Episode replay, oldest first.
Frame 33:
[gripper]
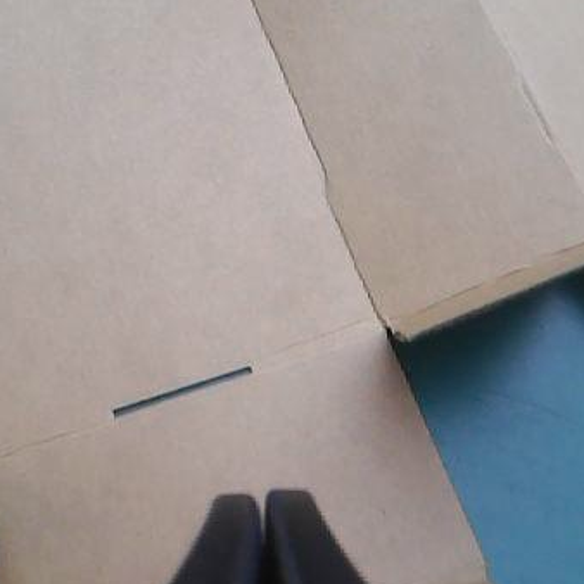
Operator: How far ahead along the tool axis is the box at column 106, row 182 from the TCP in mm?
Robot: 277
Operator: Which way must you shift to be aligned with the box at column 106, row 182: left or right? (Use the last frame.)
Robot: left
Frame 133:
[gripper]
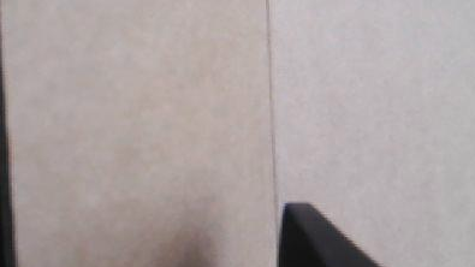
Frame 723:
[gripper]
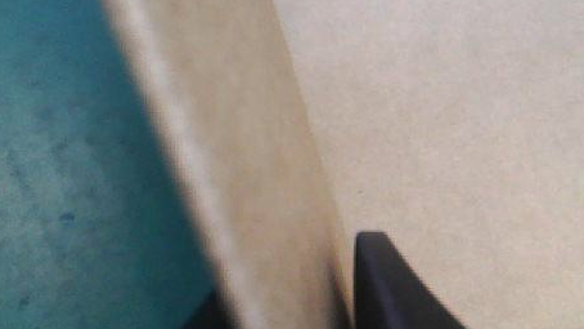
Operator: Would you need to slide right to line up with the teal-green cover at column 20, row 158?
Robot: no
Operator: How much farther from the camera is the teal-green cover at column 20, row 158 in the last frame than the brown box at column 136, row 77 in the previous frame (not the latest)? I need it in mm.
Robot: 65
